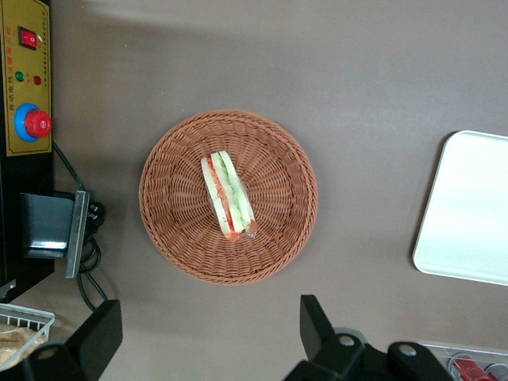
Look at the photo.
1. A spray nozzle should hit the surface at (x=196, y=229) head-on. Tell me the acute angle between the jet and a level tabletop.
~88°
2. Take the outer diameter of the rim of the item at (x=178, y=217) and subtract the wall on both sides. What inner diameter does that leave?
~27.3 centimetres
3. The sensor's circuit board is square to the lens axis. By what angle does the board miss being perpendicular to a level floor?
~79°
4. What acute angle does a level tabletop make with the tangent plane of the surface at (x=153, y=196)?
~60°
